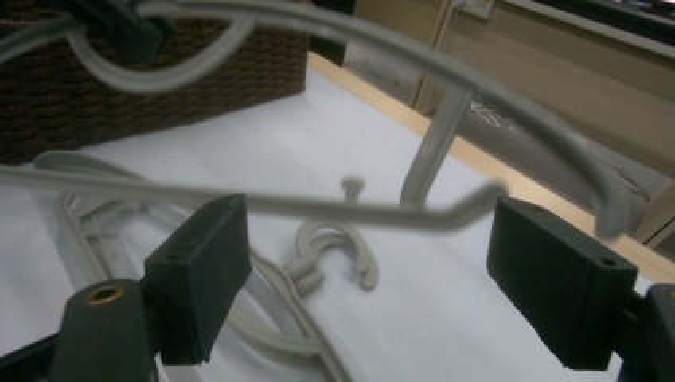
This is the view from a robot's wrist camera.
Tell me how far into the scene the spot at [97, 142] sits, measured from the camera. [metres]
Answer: around 0.357 meters
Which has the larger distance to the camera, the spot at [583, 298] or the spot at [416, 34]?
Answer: the spot at [416, 34]
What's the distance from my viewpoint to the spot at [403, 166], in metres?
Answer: around 0.425 meters
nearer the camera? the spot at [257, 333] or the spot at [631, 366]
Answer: the spot at [631, 366]
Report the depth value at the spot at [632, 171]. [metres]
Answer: around 1.957 meters
